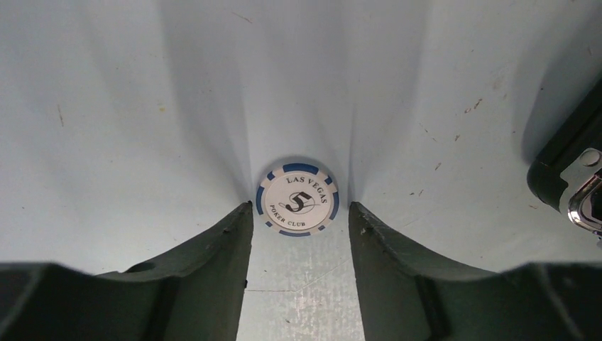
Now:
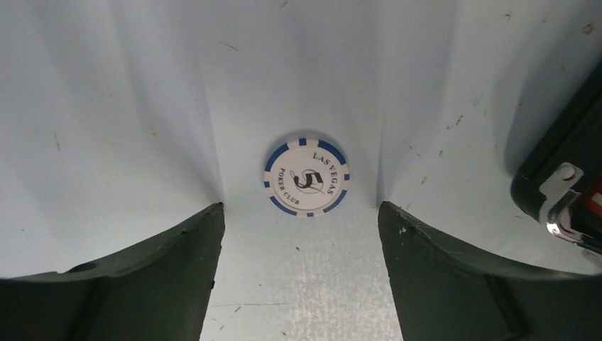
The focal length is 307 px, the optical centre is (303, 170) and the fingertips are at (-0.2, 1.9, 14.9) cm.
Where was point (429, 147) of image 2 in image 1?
[445, 131]
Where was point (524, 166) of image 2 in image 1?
[544, 153]
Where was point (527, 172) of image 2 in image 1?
[546, 158]
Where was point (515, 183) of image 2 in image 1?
[533, 171]
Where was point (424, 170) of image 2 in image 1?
[439, 155]
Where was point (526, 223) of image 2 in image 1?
[540, 213]
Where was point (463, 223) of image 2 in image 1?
[476, 212]
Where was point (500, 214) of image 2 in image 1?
[515, 203]
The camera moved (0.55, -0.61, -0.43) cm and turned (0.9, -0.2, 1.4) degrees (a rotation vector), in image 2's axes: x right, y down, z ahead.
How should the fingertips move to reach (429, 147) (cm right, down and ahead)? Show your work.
Match in image 1: (445, 131)
Lens distortion: small
With the camera's turn undone = (445, 131) rotated by (-0.9, 0.2, -1.4) degrees = (445, 132)
Shift in x = 445 − 429 = 16 px
Pixels from centre = 445 − 303 = 142 px
Depth = (focal length × move right − pixels from centre × move ahead) / shift = (307 × 0.55 − 142 × (-0.43)) / 16 = (168.85 − (-61.06)) / 16 = 229.91 / 16 = 14.4 cm
Right of the camera = (x − centre x) × depth / focal length = (429 − 303) × 14.4 / 307 = 5.9 cm
Down from the camera = (y − centre y) × depth / focal length = (147 − 170) × 14.4 / 307 = -1.1 cm
From the fingertips = (right, down, depth) − fingertips = (5.9, -1.1, 14.4) − (-0.2, 1.9, 14.9) = (6.1, -3.0, -0.5) cm
Would closing now pinch that exact spot? no
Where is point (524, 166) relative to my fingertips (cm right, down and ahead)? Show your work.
Match in image 1: (544, 153)
Lens distortion: small
With the camera's turn undone = (544, 153) rotated by (-0.9, 0.2, -1.4) degrees = (545, 152)
Shift in x = 545 − 524 = 21 px
Pixels from centre = 545 − 303 = 242 px
Depth = (focal length × move right − pixels from centre × move ahead) / shift = (307 × 0.55 − 242 × (-0.43)) / 21 = (168.85 − (-104.06)) / 21 = 272.91 / 21 = 13.0 cm
Right of the camera = (x − centre x) × depth / focal length = (524 − 303) × 13.0 / 307 = 9.4 cm
Down from the camera = (y − centre y) × depth / focal length = (166 − 170) × 13.0 / 307 = -0.2 cm
From the fingertips = (right, down, depth) − fingertips = (9.4, -0.2, 13.0) − (-0.2, 1.9, 14.9) = (9.6, -2.1, -1.9) cm
Would closing now pinch that exact spot? no
